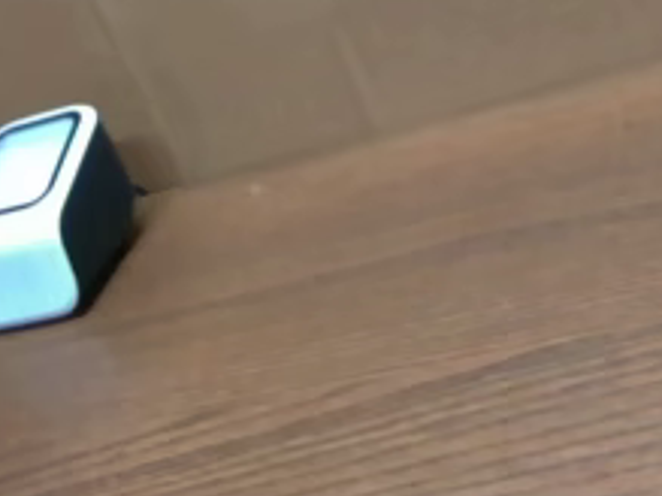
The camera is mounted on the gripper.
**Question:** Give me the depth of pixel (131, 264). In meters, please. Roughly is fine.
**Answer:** ~0.63 m.

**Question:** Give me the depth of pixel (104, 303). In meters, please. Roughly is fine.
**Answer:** ~0.60 m.

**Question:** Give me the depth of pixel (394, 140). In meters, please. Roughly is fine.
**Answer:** ~0.65 m.

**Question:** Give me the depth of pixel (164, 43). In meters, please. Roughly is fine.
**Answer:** ~0.66 m.

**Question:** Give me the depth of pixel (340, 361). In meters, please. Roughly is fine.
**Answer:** ~0.46 m.

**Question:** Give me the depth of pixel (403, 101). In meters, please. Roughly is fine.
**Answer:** ~0.64 m.

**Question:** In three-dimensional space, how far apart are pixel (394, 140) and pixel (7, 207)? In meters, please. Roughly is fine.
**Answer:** ~0.24 m.

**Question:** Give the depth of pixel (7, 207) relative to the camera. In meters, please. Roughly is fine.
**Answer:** ~0.59 m.

